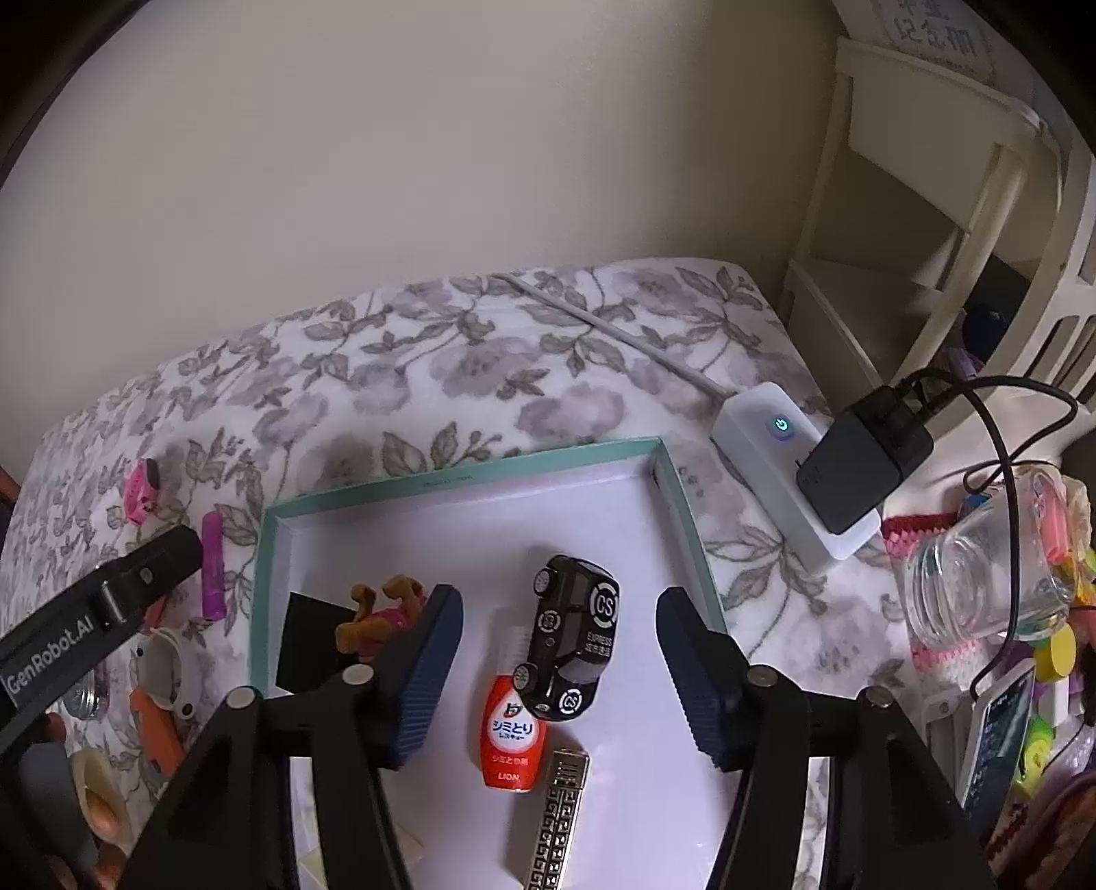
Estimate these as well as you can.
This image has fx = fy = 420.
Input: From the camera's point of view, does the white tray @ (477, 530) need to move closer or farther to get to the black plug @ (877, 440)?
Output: closer
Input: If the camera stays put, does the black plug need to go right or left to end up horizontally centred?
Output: left
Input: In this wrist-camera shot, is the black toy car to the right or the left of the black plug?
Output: left
